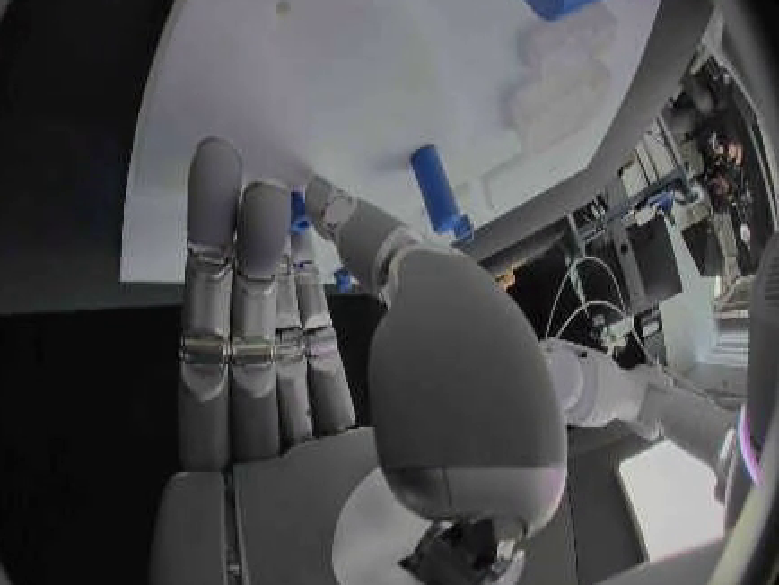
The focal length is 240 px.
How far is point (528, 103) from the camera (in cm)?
11.3
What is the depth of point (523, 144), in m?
0.155
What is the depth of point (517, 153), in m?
0.166
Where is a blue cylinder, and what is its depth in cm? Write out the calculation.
Position in the image: (438, 198)
Endpoints: (421, 147), (449, 231)
Apparent size = √((449 - 421)² + (231 - 147)²) = 89 px
Real size ≈ 4.0 cm
Distance = focal length × real size / apparent size = 240 × 4.0 / 89 = 10.8 cm
